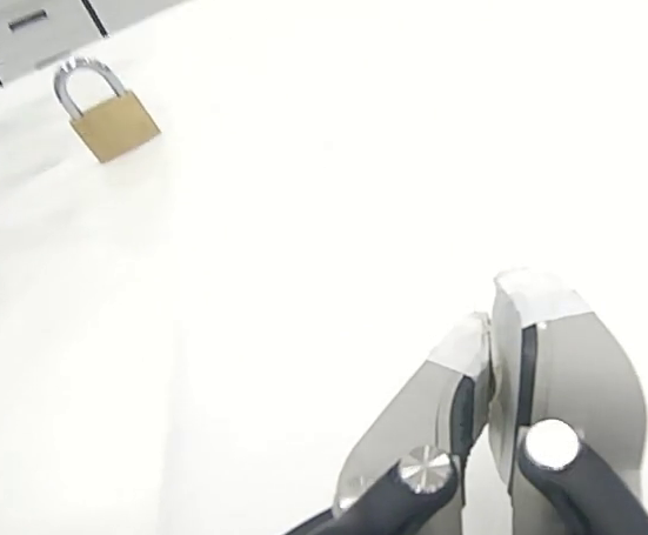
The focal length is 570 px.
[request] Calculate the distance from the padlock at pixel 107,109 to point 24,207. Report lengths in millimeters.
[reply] Roughly 90 mm.
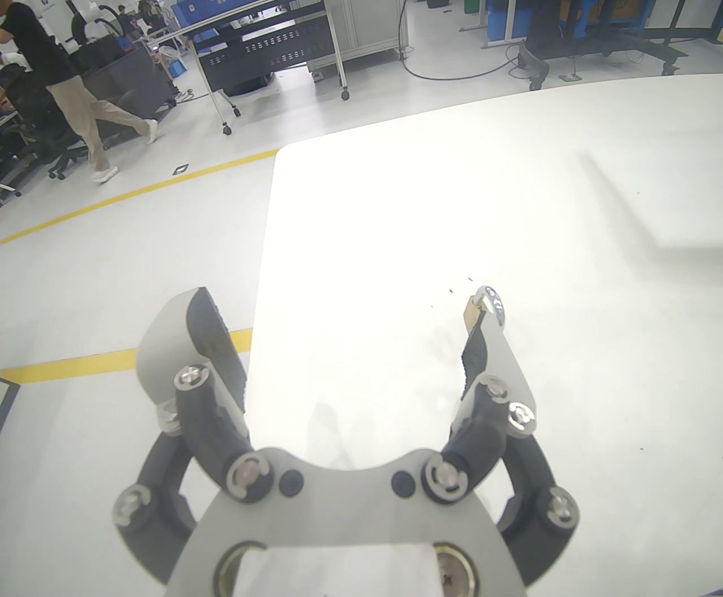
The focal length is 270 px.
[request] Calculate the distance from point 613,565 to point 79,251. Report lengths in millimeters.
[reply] Roughly 2553 mm.
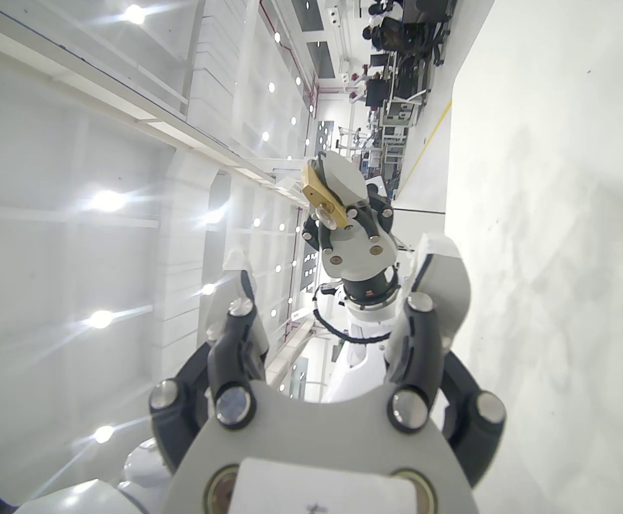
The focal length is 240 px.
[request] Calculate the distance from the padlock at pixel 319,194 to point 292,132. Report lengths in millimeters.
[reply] Roughly 7033 mm.
